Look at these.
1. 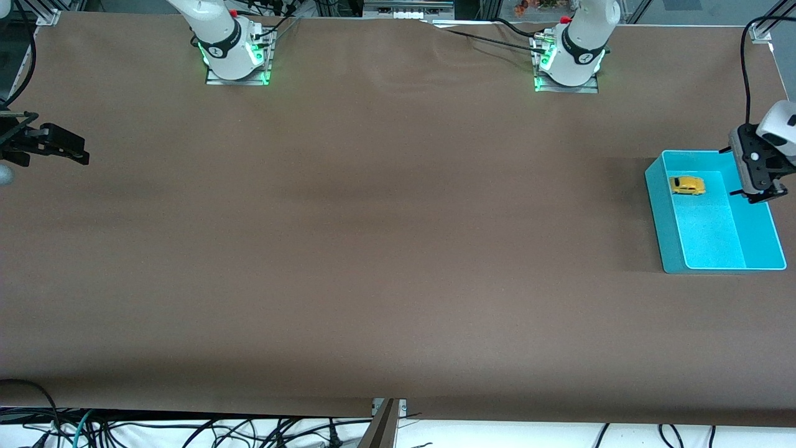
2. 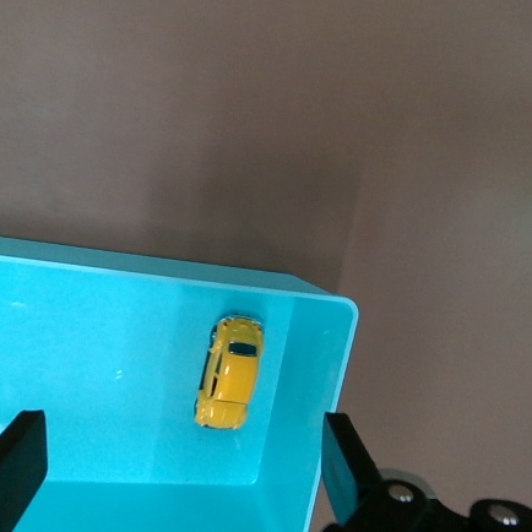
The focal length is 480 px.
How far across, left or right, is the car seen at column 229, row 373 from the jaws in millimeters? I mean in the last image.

22 to the right

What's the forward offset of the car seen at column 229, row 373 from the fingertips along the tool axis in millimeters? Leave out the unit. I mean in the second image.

234

